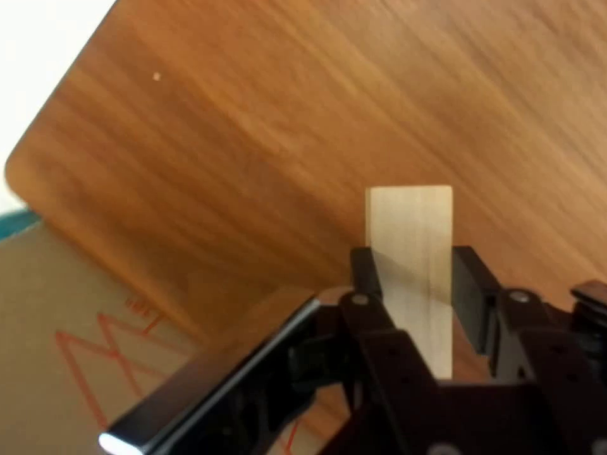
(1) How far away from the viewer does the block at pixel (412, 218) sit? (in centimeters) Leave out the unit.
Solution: 17.5
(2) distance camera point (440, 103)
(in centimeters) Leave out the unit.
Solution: 20.8
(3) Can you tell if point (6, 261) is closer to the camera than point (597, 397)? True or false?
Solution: false
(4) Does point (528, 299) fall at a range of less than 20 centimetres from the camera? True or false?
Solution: true
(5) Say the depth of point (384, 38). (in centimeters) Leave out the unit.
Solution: 20.5
